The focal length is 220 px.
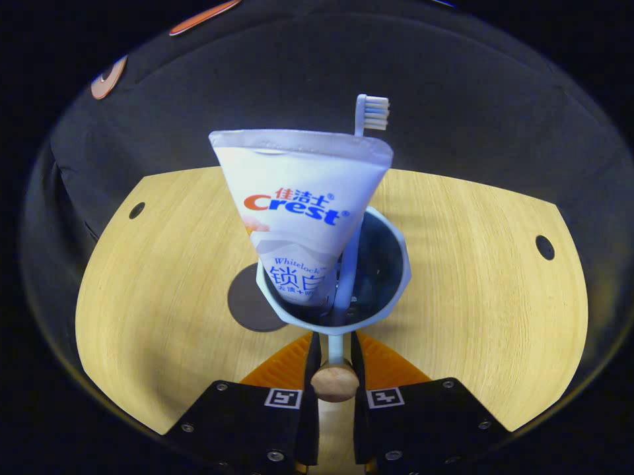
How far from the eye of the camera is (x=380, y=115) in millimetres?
81

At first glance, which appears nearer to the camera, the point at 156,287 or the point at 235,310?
the point at 235,310

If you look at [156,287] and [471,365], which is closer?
[471,365]

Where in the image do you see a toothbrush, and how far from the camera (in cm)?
(372, 114), 8.2 cm

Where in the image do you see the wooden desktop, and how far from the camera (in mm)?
[475, 284], 206 mm

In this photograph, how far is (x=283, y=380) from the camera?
0.08 metres

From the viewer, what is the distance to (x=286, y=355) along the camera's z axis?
0.10 meters

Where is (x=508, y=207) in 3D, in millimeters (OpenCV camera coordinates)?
(352, -67, 266)

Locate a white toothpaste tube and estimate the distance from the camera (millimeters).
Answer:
(300, 198), 56 millimeters

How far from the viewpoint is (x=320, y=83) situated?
20.9 centimetres

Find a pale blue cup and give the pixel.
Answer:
(386,277)

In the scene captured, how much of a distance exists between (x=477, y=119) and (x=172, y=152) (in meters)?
0.61

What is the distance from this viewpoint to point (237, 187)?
5.9 centimetres

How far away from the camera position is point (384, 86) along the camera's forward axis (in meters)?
0.19

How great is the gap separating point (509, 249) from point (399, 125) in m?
0.27

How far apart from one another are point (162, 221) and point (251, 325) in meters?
0.31

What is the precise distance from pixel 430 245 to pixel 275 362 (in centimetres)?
24.2

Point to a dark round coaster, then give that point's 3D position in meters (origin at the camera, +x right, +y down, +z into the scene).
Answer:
[250, 299], at (-0.079, 0.083, 0.231)

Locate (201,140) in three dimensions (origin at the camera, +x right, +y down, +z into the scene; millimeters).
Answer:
(-243, -226, 346)

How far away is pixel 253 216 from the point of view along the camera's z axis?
65mm

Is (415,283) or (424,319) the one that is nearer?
(424,319)

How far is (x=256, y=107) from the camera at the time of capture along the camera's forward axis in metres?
0.26
